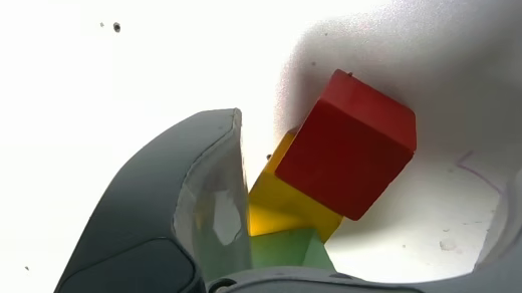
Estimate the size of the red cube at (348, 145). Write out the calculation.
True size ≈ 3.9 cm
Opposite edges: (305, 120), (397, 175)
Size in the image = √((397 − 305)² + (175 − 120)²) = 107 px
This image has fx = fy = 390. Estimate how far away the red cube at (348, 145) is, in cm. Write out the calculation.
Depth = focal length × true size ÷ size in the image = 390 × 3.9 ÷ 107 = 14.2 cm
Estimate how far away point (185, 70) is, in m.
0.20
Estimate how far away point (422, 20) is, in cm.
15.5
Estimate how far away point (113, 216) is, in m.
0.08
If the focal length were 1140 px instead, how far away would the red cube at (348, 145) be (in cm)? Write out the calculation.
Depth = focal length × true size ÷ size in the image = 1140 × 3.9 ÷ 107 = 41.6 cm
